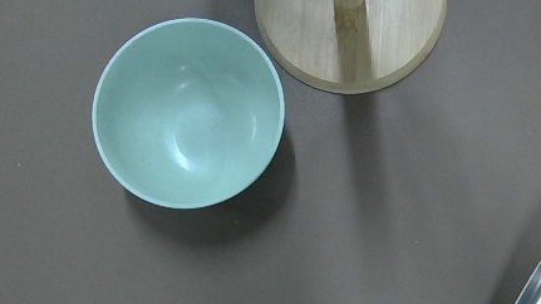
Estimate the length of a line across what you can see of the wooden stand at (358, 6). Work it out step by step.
Physical size ≈ 14.8 cm
Edge pixels: (255, 6), (446, 6)
Size in pixels = 446 - 255 = 191 px
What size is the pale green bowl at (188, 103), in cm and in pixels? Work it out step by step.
Physical size ≈ 13.3 cm
Edge pixels: (92, 113), (283, 113)
Size in pixels = 283 - 92 = 191 px
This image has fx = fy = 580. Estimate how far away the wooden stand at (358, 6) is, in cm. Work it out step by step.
Distance from the camera = focal length × physical size / size in pixels = 580 × 14.8 / 191 = 44.9 cm
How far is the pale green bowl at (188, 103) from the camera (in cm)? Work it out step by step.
Distance from the camera = focal length × physical size / size in pixels = 580 × 13.3 / 191 = 40.4 cm
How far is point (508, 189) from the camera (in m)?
0.442
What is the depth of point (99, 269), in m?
0.452
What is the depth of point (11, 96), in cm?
46.6
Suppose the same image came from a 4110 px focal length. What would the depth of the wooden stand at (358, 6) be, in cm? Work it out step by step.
Distance from the camera = focal length × physical size / size in pixels = 4110 × 14.8 / 191 = 318.5 cm
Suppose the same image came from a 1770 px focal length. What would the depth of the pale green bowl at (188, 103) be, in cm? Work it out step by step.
Distance from the camera = focal length × physical size / size in pixels = 1770 × 13.3 / 191 = 123.3 cm
